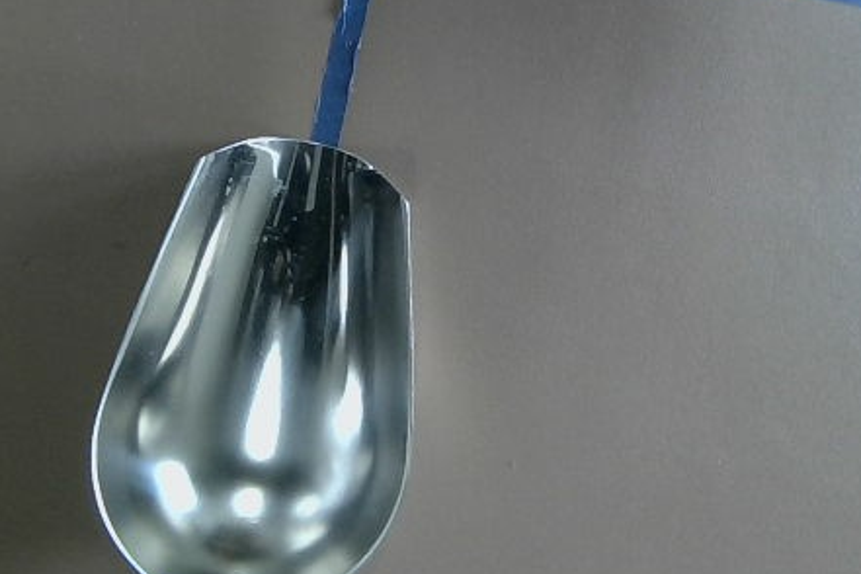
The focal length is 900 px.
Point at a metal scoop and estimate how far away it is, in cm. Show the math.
Location: (252, 428)
Endpoints: (98, 415), (410, 415)
Apparent span = 410 - 98 = 312 px
True span ≈ 9.9 cm
Distance from the camera = focal length × true span / apparent span = 900 × 9.9 / 312 = 28.6 cm
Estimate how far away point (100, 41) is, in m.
0.311
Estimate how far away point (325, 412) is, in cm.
29.5
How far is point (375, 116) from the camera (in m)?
0.313
